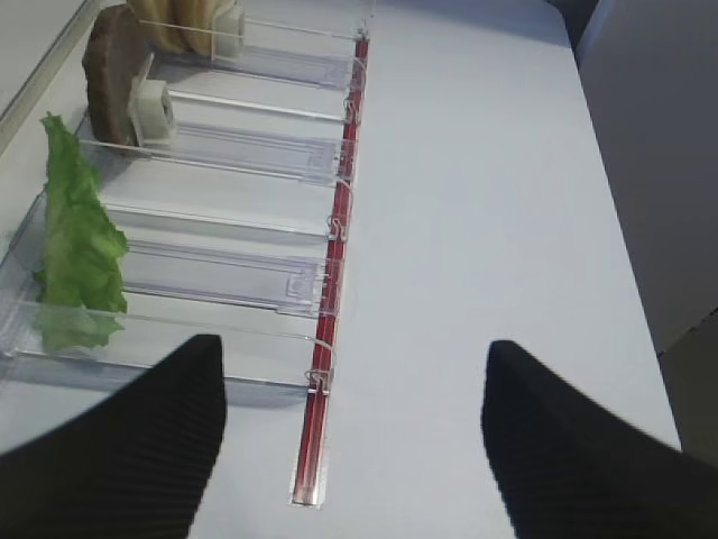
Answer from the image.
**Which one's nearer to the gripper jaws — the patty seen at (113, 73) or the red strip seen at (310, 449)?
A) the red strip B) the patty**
A) the red strip

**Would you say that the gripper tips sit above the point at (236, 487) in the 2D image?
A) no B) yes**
B) yes

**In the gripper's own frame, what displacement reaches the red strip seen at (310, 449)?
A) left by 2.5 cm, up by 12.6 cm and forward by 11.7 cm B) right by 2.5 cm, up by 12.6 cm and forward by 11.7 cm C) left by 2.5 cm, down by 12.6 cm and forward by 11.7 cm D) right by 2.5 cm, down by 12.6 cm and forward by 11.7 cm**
C) left by 2.5 cm, down by 12.6 cm and forward by 11.7 cm

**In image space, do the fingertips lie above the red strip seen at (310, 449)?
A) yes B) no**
A) yes

